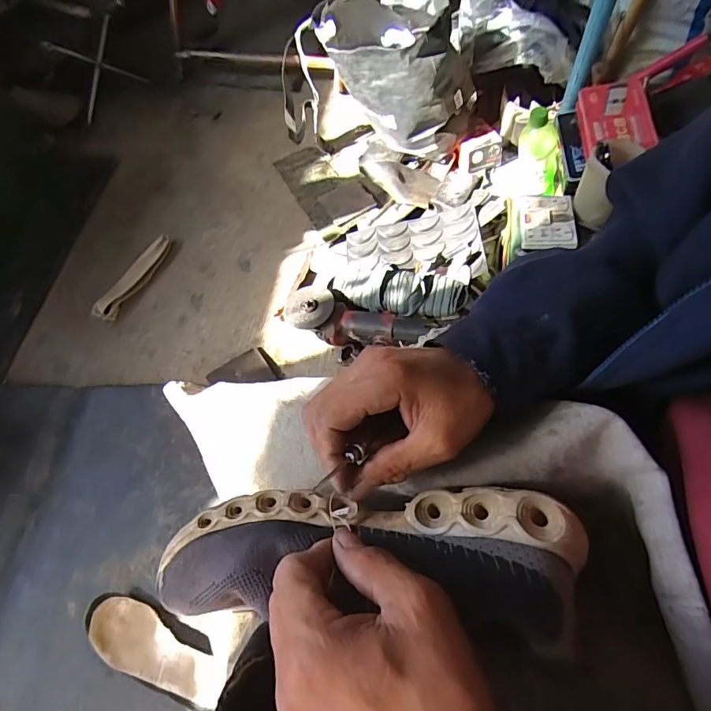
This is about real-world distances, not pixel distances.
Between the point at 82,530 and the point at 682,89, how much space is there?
46.26 inches

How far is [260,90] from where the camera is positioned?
3.458 feet

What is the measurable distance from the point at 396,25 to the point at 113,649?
1.043 metres

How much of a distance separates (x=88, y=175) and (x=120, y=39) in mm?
282

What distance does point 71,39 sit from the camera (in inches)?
37.74

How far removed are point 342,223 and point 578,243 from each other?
1.496 feet

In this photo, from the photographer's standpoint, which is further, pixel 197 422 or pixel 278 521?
pixel 197 422

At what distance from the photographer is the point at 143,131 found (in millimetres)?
1062

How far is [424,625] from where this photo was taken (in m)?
0.204

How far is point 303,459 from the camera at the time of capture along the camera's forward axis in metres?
0.339

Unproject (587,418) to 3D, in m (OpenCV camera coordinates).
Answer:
(0.147, 0.040, 0.293)

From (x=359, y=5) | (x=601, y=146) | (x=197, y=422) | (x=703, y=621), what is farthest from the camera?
(x=359, y=5)

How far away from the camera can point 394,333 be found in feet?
2.642

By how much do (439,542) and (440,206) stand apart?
2.484 ft

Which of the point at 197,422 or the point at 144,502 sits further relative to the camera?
the point at 144,502

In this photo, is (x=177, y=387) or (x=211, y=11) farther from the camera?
(x=211, y=11)

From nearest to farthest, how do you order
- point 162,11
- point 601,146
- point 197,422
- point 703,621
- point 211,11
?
point 703,621 < point 197,422 < point 601,146 < point 162,11 < point 211,11

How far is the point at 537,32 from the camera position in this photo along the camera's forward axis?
0.747 meters

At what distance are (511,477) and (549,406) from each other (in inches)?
2.23

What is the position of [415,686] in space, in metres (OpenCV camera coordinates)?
(0.025, 0.135, 0.189)

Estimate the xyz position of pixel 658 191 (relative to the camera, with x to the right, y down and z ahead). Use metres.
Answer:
(0.193, -0.105, 0.295)

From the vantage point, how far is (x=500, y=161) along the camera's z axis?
909 millimetres

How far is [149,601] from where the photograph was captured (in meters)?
0.680
